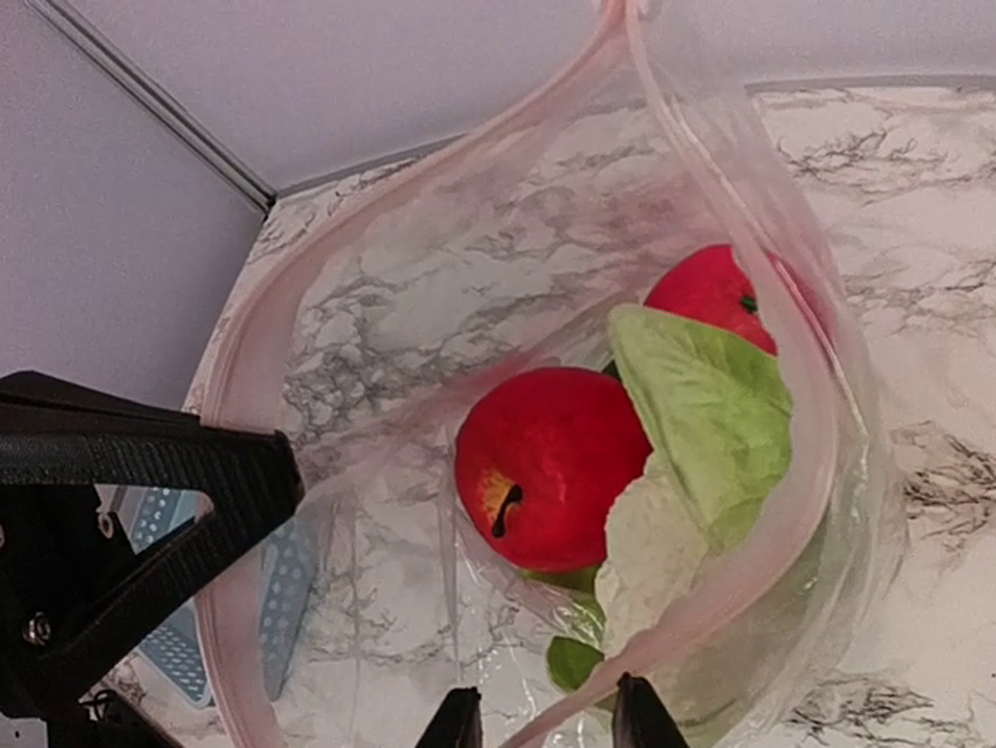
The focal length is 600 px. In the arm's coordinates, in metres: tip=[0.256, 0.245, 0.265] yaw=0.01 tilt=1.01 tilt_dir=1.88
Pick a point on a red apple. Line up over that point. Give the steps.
Red apple: pixel (552, 443)
Spot straight below the gripper: (730, 689)
Error right in the picture ≈ -0.027 m
Error up in the picture ≈ 0.082 m
Picture right, in the arm's axes = (cos(yaw), sin(yaw)) = (cos(0.01), sin(0.01)) = (1.000, 0.010)
Picture up, in the arm's axes = (-sin(yaw), cos(yaw)) = (-0.010, 1.000)
Move = error right × picture right + error up × picture up = -0.027 × (1.000, 0.010) + 0.082 × (-0.010, 1.000) = (-0.028, 0.082) m
Target = tip + move = (0.256, 0.245) + (-0.028, 0.082) = (0.228, 0.327) m
Distance to move = √((-0.028)² + 0.082²) = 0.087 m
Lined up before moving (within 0.02 m)? 0.087 ≥ 0.02, so no
